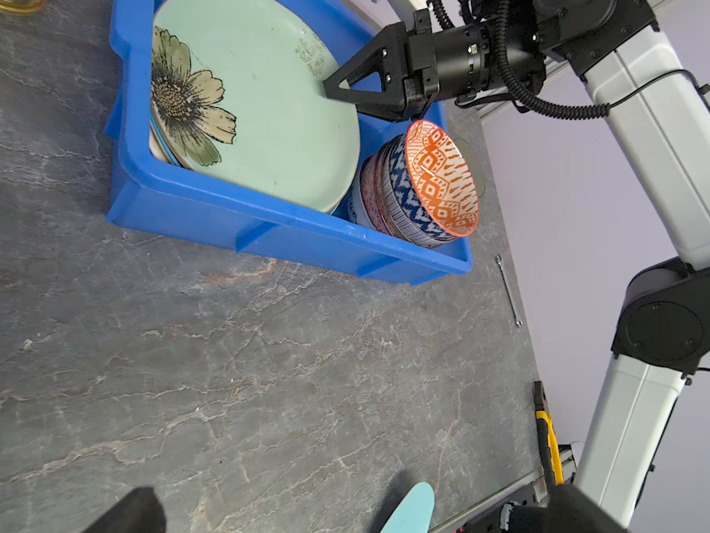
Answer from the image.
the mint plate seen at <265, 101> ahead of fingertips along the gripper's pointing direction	13.5 in
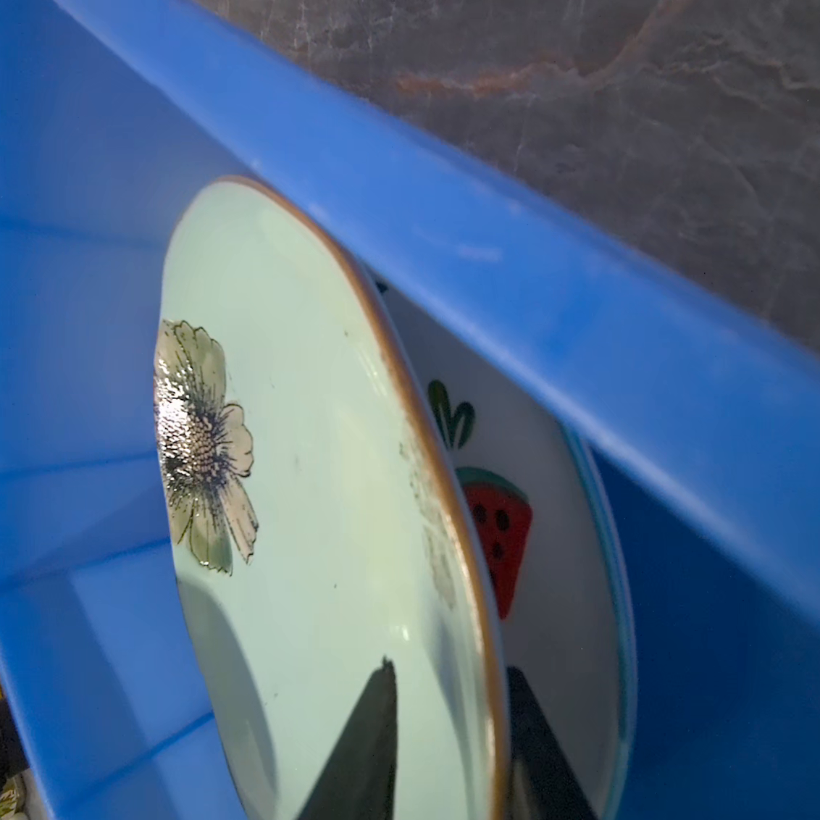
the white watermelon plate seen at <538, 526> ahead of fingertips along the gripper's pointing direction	1.1 in
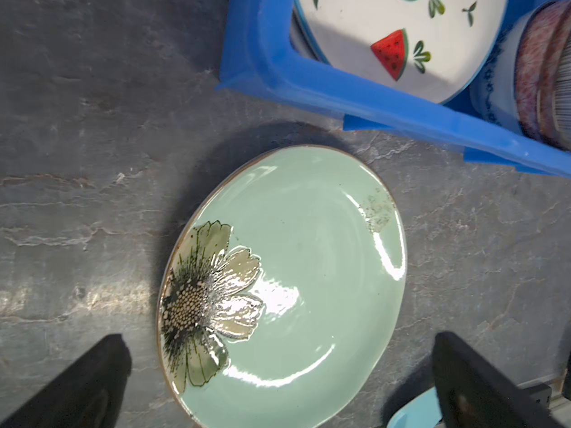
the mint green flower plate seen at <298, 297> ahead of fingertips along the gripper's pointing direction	4.3 in
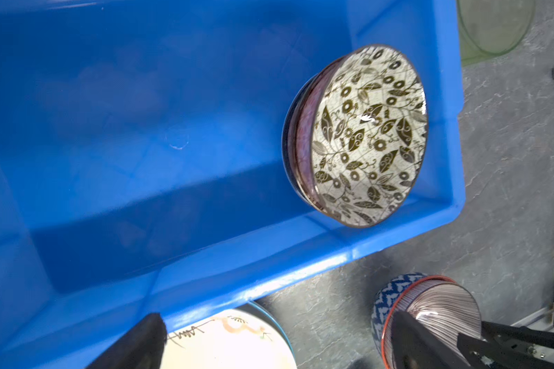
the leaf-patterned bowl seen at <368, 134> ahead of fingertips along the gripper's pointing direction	6.0 in
